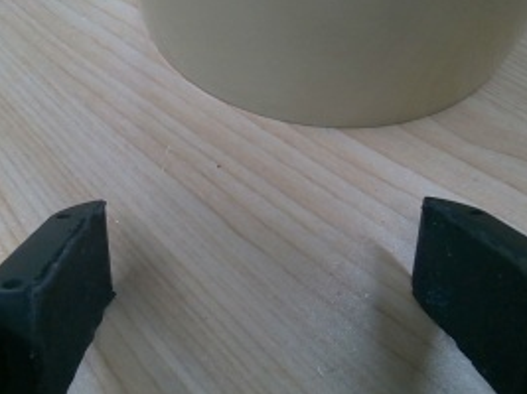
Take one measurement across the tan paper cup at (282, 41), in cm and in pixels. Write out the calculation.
Physical size: about 10.5 cm
Endpoints: (154, 41), (516, 41)
Apparent size = 516 - 154 = 362 px
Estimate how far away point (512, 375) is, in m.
0.07
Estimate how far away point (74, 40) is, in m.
0.15
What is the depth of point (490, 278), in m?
0.07
